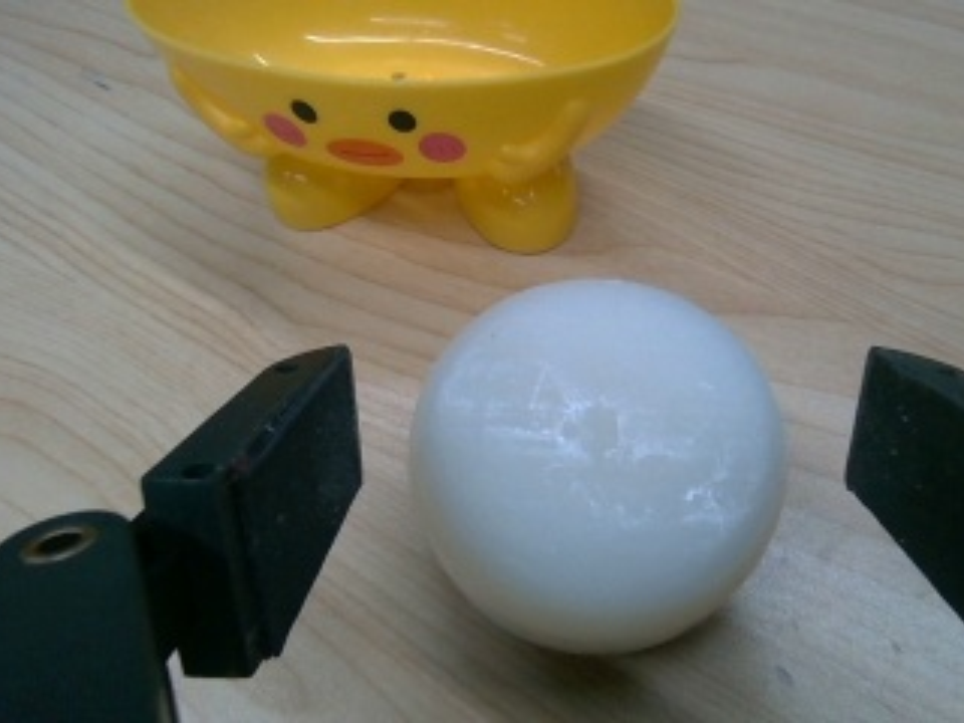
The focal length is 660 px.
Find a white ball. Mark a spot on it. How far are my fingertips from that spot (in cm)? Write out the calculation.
Where the fingertips would meet: at (602, 399), depth ~ 11.2 cm
White ball: at (597, 459), depth ~ 10.2 cm
Ahead = object depth - fingertip depth = 10.2 - 11.2 = -1.0 cm
Right of the fingertips ~ -0.1 cm
Down from the fingertips ~ 0.9 cm
Total distance = sqrt(ahead**2 + right**2 + down**2) = sqrt((-1.0)**2 + (-0.1)**2 + 0.9**2) = 1.3 cm
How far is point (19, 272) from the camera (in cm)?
17.5
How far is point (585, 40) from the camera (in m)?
0.168
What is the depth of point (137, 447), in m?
0.146
